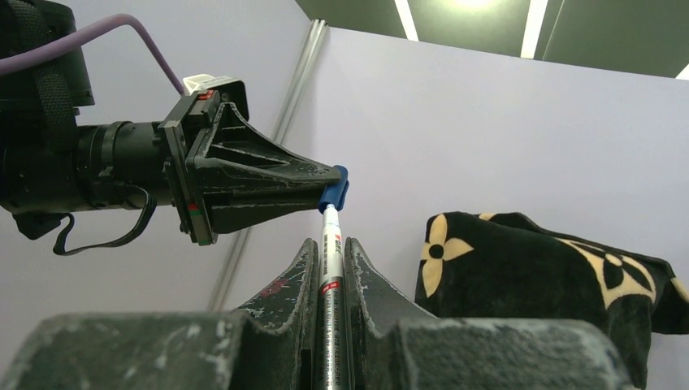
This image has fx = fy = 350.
depth of the point at [269, 270] (cm): 93
depth of the point at [513, 27] (cm): 272
depth of the point at [552, 227] (cm): 71
depth of the point at [672, 321] (cm): 55
depth of the point at [168, 36] (cm): 63
depth of the point at [396, 234] (cm): 82
camera depth of the point at [91, 122] (cm): 57
straight-line distance the point at [91, 122] to the point at [552, 227] (cm): 87
